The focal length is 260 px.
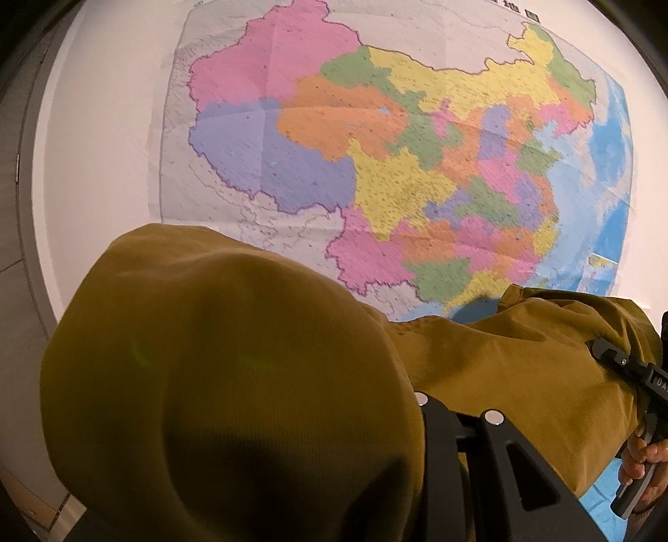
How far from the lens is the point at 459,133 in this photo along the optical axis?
25.9cm

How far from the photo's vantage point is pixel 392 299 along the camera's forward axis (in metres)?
0.37

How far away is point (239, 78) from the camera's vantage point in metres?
0.27

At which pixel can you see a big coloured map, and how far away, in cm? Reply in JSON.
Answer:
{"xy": [376, 146], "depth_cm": 28.9}

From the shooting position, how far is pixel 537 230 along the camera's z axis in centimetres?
28.0

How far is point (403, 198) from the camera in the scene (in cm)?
31.0

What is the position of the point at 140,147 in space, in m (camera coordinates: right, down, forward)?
(-0.370, -0.261, 0.335)

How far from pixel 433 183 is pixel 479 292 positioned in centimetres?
17.4

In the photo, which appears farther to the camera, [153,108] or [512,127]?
[153,108]

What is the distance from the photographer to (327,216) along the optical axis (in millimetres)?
342

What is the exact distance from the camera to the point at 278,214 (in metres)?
0.35

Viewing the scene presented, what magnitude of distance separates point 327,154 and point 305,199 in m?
0.07

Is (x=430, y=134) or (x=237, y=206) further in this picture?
(x=237, y=206)

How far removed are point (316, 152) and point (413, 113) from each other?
139mm

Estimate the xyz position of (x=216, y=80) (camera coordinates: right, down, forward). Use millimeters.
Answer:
(-182, -317, 275)

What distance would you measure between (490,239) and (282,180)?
0.30 metres

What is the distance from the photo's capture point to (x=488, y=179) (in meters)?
0.27

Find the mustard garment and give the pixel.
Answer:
(234, 375)
